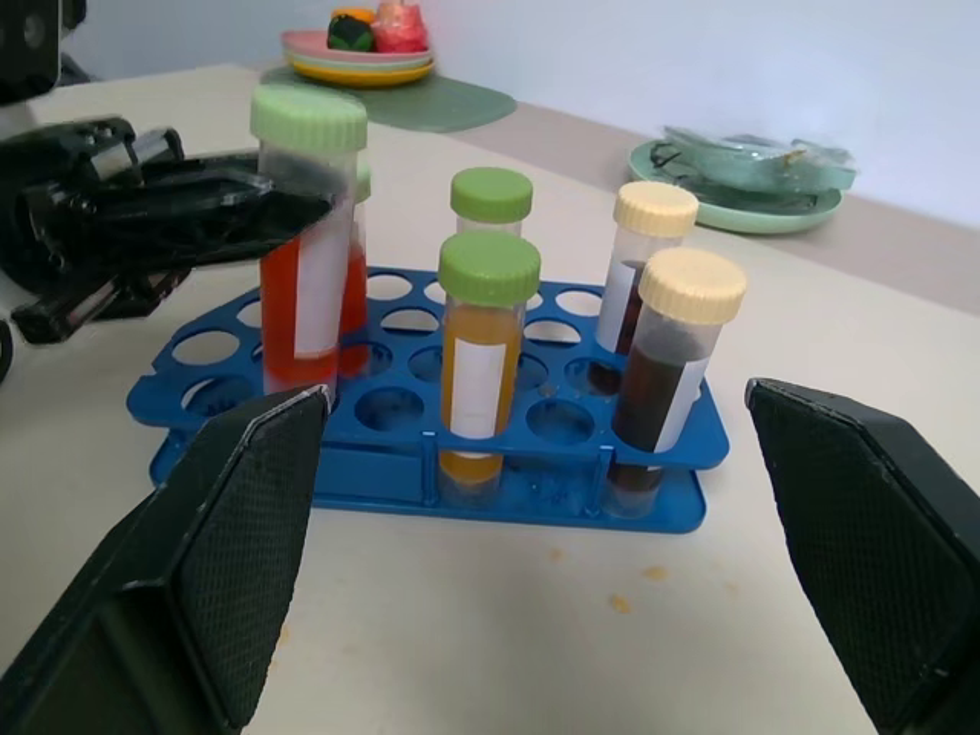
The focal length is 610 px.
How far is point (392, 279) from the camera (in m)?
0.36
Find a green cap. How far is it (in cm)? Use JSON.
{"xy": [487, 268], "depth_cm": 18.9}
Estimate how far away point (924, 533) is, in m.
0.06
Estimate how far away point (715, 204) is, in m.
0.52
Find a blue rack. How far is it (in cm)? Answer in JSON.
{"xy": [386, 435], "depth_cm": 22.7}
